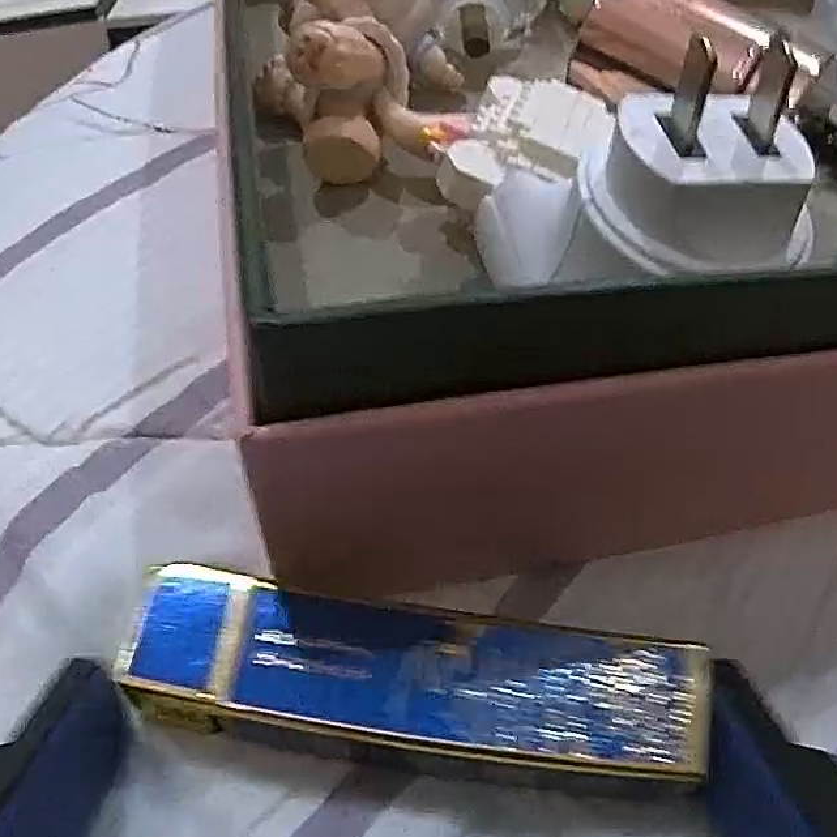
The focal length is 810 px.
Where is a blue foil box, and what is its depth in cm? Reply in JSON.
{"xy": [417, 686], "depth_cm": 10.1}
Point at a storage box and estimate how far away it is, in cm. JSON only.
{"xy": [431, 426], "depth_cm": 9.0}
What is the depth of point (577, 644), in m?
0.11
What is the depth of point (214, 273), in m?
0.16
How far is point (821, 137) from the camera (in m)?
0.18
